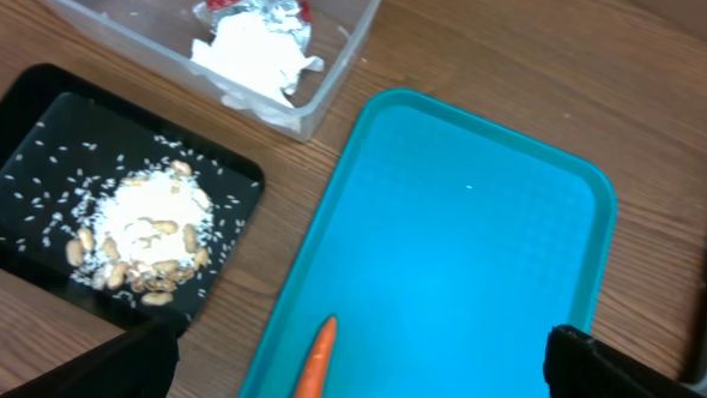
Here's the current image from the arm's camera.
the crumpled napkin at (259, 52) camera distance = 41 cm
the surface at (699, 245) depth = 44 cm
the black tray at (26, 128) camera depth = 41 cm
camera range to the surface at (393, 243) = 41 cm
